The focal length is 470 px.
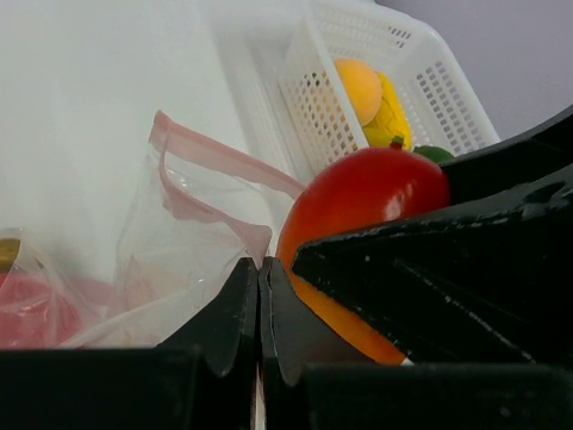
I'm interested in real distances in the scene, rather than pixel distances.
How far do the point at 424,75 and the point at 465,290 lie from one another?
0.565 metres

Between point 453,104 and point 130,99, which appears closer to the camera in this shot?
point 130,99

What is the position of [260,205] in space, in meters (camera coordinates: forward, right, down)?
(0.451, -0.026, -0.009)

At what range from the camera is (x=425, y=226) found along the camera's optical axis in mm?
128

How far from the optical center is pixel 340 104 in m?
0.424

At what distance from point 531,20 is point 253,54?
0.422 metres

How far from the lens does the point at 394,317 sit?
0.144 meters

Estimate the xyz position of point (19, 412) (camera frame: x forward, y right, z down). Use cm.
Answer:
(3.0, -1.8, 1.3)

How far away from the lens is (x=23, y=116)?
35.0cm

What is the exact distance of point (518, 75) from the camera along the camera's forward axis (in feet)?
2.307

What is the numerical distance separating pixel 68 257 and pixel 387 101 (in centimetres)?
41.0

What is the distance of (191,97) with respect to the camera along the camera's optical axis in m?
0.462

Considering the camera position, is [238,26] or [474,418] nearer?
[474,418]

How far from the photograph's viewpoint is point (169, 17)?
49.4cm

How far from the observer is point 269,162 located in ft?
1.596

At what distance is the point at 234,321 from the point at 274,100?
1.535 ft

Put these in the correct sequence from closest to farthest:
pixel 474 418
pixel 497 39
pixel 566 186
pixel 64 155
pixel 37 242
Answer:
pixel 474 418 → pixel 566 186 → pixel 37 242 → pixel 64 155 → pixel 497 39

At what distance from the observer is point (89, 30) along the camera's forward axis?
42.4 cm

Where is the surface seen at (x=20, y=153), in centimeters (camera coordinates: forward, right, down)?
(33.6, -20.0, -4.7)

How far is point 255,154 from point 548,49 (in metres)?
0.474

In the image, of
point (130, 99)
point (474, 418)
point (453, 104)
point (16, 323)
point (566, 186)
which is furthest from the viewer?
point (453, 104)

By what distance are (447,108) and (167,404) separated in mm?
641

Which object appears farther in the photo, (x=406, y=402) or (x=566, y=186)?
(x=566, y=186)
